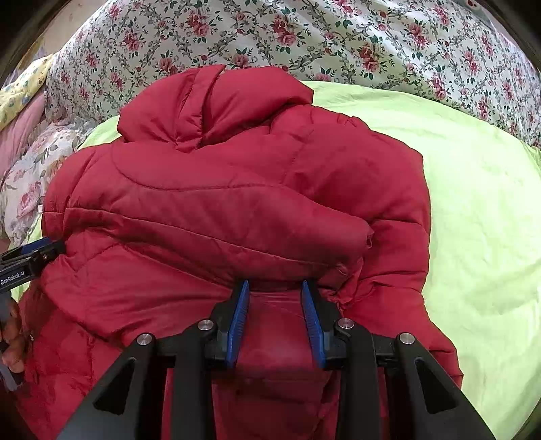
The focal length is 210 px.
What distance is the spot at pixel 299,207 from the camera at? Use mm. A rough figure will do. Just the number.

100

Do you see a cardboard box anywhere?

nope

What's the camera depth reading for the spot at pixel 360,175? Use mm. A rough figure will do. Just the number.

113

The jacket at 220,210 to the spot at pixel 117,158, how far? Use mm. A rough figure will do. Just the number.

99

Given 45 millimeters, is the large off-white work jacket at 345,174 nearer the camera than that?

not found

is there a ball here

nope

